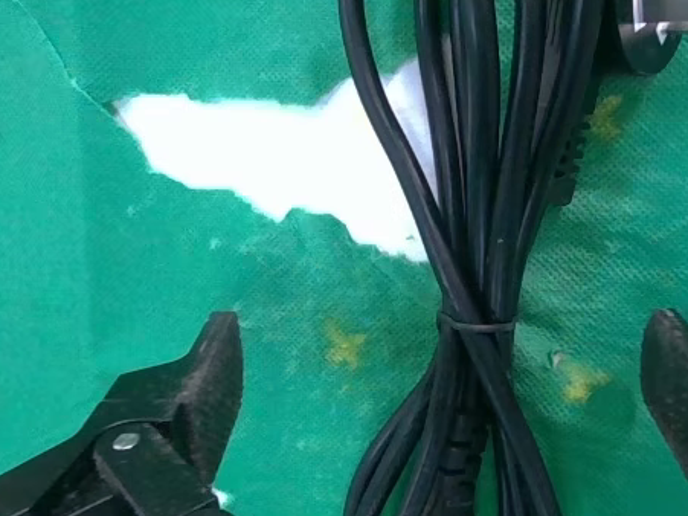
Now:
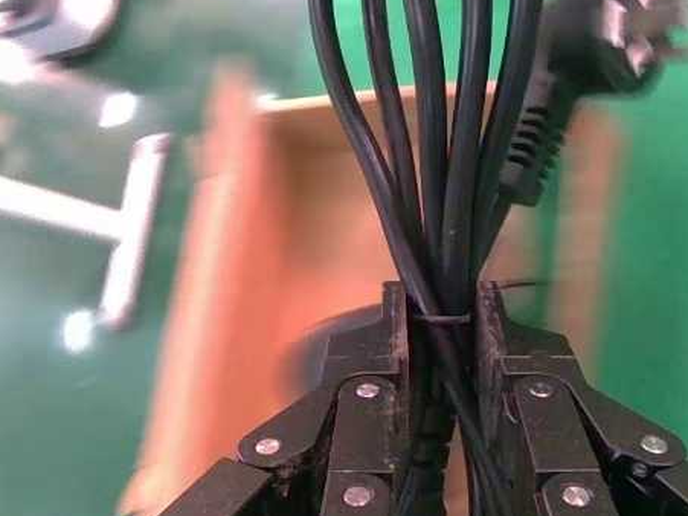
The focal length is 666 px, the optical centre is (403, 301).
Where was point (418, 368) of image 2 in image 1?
moved
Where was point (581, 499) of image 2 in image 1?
on the gripper
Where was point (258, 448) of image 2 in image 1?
on the gripper
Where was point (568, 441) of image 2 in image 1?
on the gripper
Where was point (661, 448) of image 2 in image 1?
on the gripper
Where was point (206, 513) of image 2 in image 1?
on the gripper
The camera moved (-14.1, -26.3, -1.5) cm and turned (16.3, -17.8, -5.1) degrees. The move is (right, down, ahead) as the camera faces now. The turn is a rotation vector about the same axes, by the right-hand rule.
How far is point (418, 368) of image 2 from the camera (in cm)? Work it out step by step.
Same point in image 1: it moved, so can't triangulate
Depth ≈ 15.9 cm
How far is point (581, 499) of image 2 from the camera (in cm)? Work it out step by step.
Same point in image 1: it moves with the camera, so can't triangulate
Depth ≈ 9.4 cm
